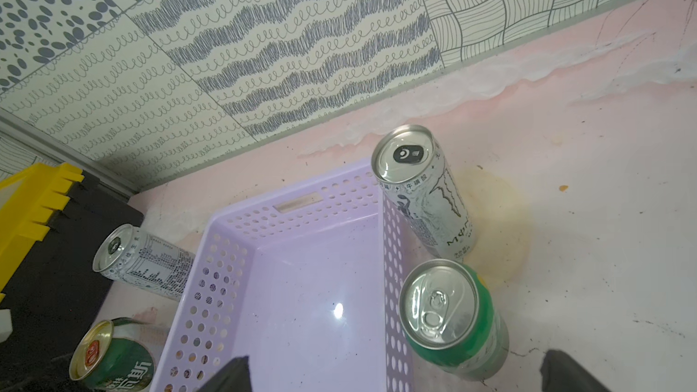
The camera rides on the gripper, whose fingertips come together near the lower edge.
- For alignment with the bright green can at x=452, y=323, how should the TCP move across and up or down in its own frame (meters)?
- The gripper should go 0.035 meters right and 0.068 meters down.
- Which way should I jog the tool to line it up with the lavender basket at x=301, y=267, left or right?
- Left, I think.
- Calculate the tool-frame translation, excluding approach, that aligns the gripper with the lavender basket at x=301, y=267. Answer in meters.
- To center the lavender basket at x=301, y=267 on the tool axis, the gripper moves 0.127 meters left and 0.180 meters down.
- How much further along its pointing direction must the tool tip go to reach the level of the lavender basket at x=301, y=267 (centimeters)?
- Roughly 26.7 centimeters.
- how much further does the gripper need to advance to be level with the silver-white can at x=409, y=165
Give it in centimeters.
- Approx. 15.8 centimeters.
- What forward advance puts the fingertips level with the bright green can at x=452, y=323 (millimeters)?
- The bright green can at x=452, y=323 is 79 millimeters ahead.
